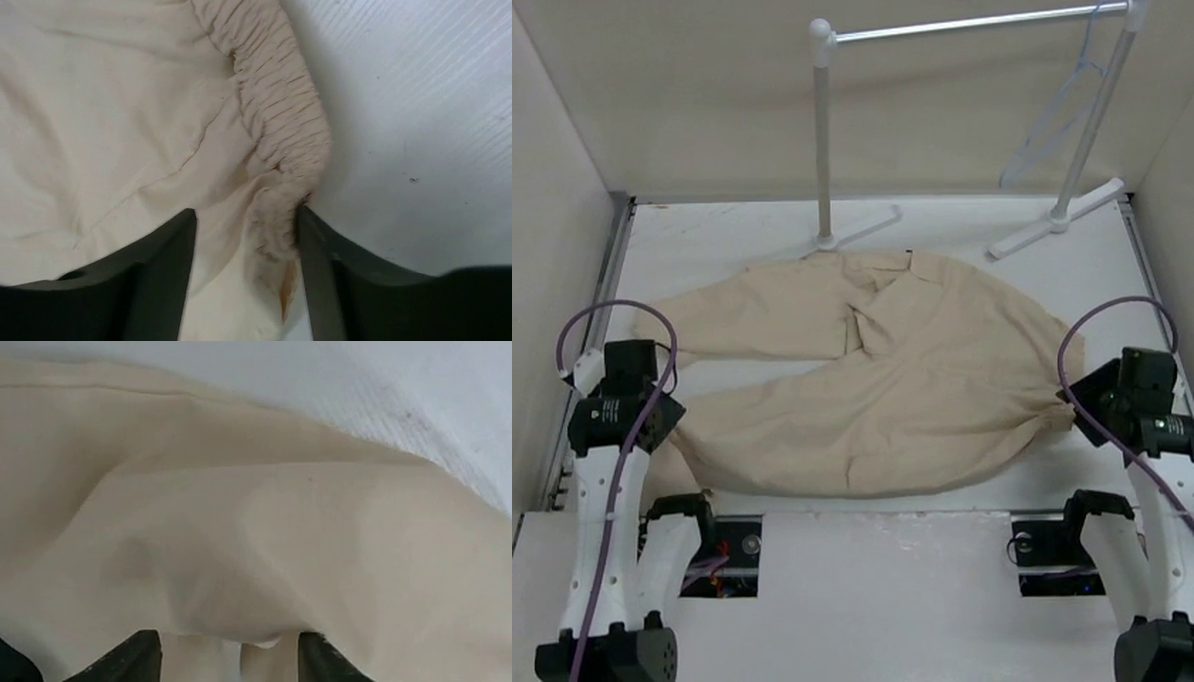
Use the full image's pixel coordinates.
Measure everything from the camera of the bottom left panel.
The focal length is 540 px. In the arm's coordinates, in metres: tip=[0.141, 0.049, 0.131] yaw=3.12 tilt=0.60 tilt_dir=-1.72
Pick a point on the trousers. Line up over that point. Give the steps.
Trousers: pixel (268, 536)
Going straight down, the gripper lands at: (230, 591)
Offset right in the picture ≈ 0.016 m
Offset up in the picture ≈ 0.016 m
Picture right, in the arm's axes = (cos(yaw), sin(yaw)) = (cos(3.12), sin(3.12)) = (-1.000, 0.022)
Picture up, in the arm's axes = (-sin(yaw), cos(yaw)) = (-0.022, -1.000)
Move = offset right * picture right + offset up * picture up = 0.016 * (-1.000, 0.022) + 0.016 * (-0.022, -1.000) = (-0.016, -0.016) m
Goal = tip + move = (0.141, 0.049) + (-0.016, -0.016) = (0.125, 0.033) m
Length of the move = sqrt((-0.016)^2 + (-0.016)^2) = 0.023 m
Lined up already (within 0.02 m)? 0.023 >= 0.02, so no
